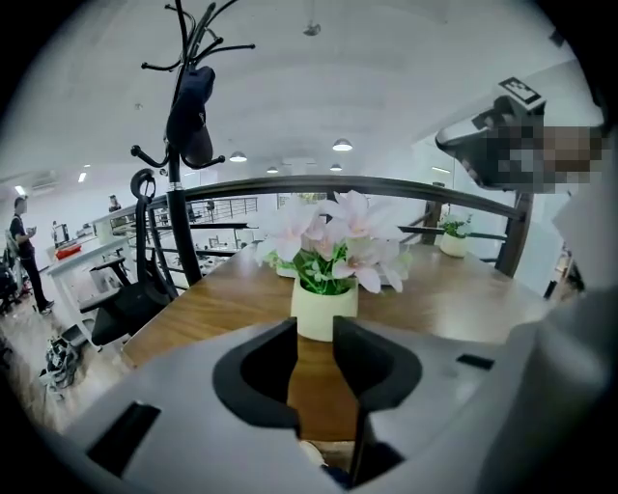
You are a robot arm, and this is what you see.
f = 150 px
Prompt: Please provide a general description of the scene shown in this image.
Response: The image shows a bright indoor office space viewed through a wide-angle lens, with the dark jaws of a gripper in the foreground. A wooden table bears potted plants, including one with pale pink flowers, and a dark coat stand rises beside it. A person stands in the background on the left, near a white desk.

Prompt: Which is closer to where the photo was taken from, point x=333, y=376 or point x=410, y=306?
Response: Point x=333, y=376

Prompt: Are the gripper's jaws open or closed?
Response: Open.

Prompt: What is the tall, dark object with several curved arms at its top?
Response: A coat stand.

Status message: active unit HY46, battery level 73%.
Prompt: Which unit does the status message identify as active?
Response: The active unit is HY46.

